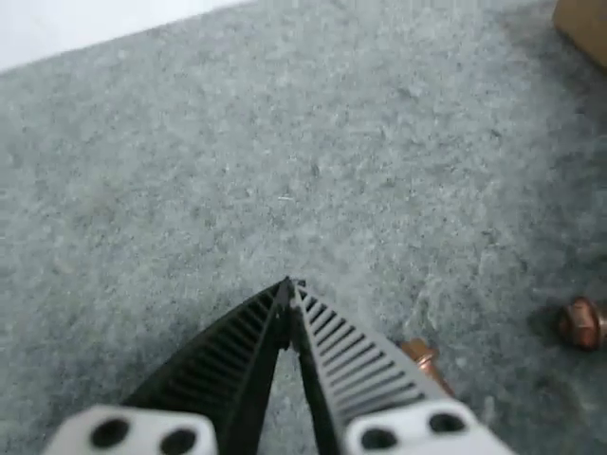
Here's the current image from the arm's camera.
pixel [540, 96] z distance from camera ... 9 in.
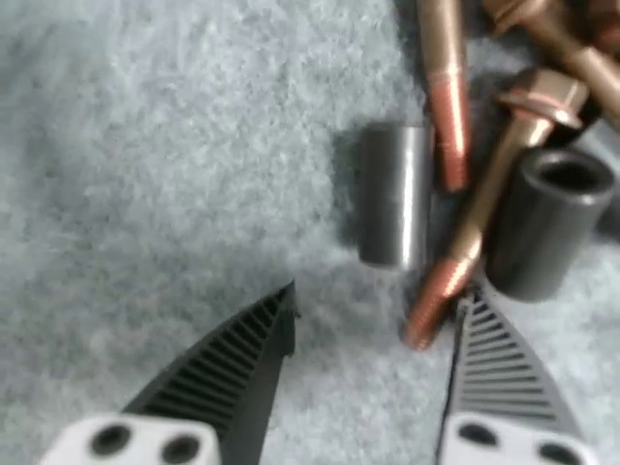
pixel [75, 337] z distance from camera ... 5 in.
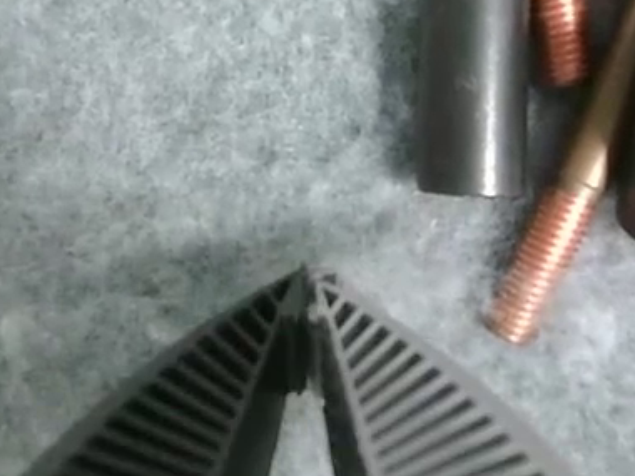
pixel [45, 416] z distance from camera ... 6 in.
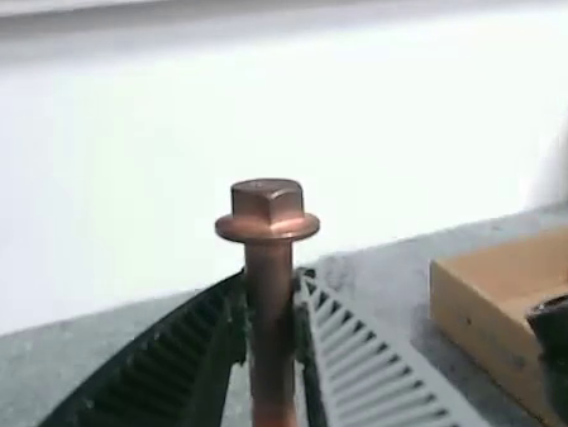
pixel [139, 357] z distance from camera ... 4 in.
